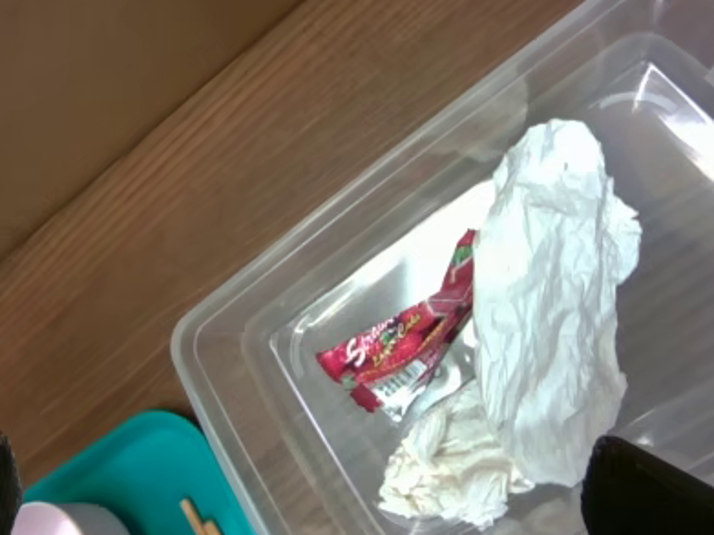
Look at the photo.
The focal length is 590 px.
The distance between the lens and pixel (251,291) is 31 centimetres.
Comparing how far pixel (221,260) and pixel (325,238) are from the camera, the farther is pixel (221,260).
Pixel (451,426) sits 35 centimetres from the camera.
Relative to the camera, pixel (97,499) sits at a depth of 43 centimetres.
Comparing how far pixel (245,373) and pixel (468,481) are from the camera, the farther is pixel (245,373).
From pixel (325,238) to pixel (468,481) it is 15 centimetres.
The straight-line distance between pixel (451,426) and pixel (97,499) is 28 centimetres.
The distance separating pixel (251,291) and pixel (245,373) is roughly 9 centimetres.
